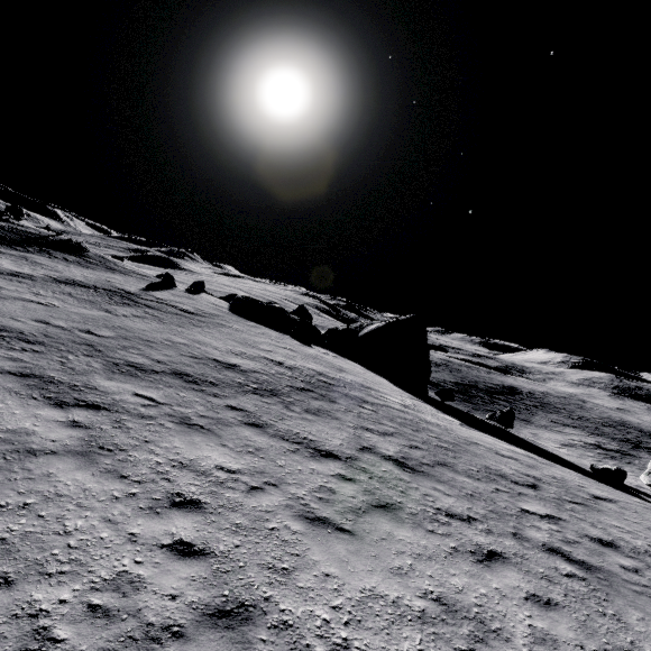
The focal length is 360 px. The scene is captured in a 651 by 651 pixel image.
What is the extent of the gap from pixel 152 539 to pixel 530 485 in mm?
10972

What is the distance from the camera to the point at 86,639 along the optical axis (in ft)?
11.7

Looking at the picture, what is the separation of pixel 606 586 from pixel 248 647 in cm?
712

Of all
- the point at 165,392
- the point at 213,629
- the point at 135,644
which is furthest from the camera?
the point at 165,392

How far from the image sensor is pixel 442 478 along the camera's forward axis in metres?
9.77

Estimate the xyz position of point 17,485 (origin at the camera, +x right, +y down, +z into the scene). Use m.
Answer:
(-4.49, 2.35, 5.34)

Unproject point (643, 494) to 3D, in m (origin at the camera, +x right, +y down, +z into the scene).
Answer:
(13.33, 7.10, 14.70)

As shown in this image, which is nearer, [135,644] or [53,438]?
[135,644]

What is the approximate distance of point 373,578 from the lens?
543 cm

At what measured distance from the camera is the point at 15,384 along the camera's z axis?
842 centimetres

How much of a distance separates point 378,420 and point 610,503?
7.87 m

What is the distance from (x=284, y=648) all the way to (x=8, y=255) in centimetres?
3489

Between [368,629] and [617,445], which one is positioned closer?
[368,629]

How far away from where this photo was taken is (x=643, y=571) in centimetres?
774

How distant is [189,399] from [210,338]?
9.44 metres

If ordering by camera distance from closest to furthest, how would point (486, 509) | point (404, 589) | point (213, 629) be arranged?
point (213, 629) < point (404, 589) < point (486, 509)

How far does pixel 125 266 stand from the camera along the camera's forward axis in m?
41.7

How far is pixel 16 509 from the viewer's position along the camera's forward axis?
4.91 meters

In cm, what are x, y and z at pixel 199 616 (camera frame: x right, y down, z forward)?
(-143, 332, 411)

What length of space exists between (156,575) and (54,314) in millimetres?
15029

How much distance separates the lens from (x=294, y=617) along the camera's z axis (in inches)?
174

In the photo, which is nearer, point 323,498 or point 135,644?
point 135,644

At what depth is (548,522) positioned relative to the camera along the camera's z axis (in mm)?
8883
